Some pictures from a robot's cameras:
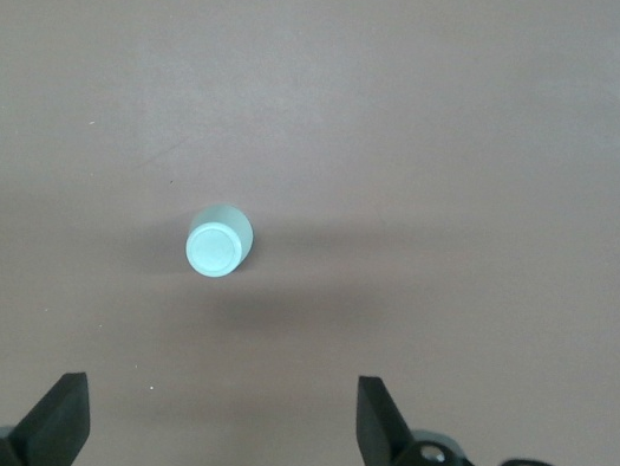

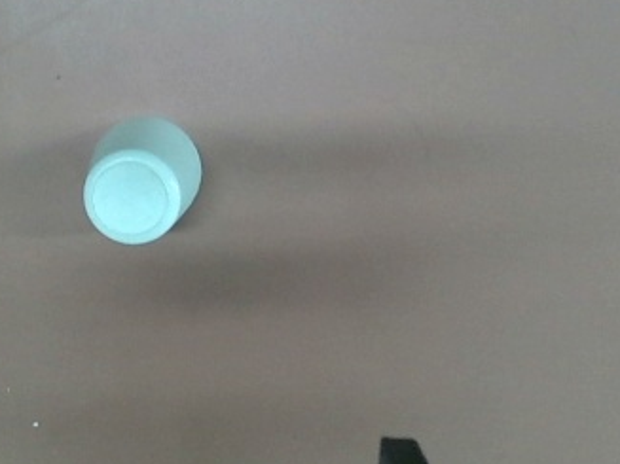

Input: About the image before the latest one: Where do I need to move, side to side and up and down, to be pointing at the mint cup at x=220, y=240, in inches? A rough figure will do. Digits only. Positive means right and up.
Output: (-1, 0)
